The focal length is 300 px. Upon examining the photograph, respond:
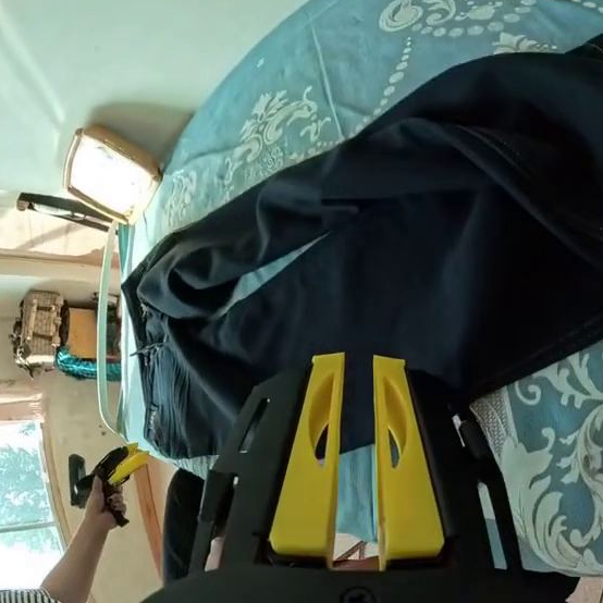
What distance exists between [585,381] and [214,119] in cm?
86.3

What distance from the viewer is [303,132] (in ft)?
1.395

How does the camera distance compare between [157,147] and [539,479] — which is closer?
[539,479]

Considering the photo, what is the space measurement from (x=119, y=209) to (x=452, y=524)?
54.31 inches

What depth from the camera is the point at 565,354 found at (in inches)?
5.71

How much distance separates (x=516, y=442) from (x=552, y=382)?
1.95 inches

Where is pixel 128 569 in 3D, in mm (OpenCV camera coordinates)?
(-1966, 2540, 2089)

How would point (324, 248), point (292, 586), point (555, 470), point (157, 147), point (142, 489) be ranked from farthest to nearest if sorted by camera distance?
point (142, 489), point (157, 147), point (324, 248), point (555, 470), point (292, 586)

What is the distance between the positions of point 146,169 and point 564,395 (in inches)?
45.61

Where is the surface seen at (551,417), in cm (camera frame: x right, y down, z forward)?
(16.3, 6.9, 14.5)

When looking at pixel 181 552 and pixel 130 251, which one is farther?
pixel 130 251

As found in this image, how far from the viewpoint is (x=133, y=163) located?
35.57 inches

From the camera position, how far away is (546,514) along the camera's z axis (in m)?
0.126

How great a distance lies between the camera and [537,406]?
15.4 centimetres

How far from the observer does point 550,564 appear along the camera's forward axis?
0.364 feet

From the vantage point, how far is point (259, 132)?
51.9cm

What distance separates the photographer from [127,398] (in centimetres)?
99.5

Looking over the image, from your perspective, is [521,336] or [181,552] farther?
[181,552]

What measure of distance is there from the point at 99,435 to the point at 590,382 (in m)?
3.574

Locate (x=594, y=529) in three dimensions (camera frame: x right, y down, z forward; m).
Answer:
(0.190, 0.141, 0.097)

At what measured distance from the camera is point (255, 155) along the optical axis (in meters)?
0.517

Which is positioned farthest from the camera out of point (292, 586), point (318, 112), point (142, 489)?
point (142, 489)

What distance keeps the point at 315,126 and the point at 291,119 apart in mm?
75
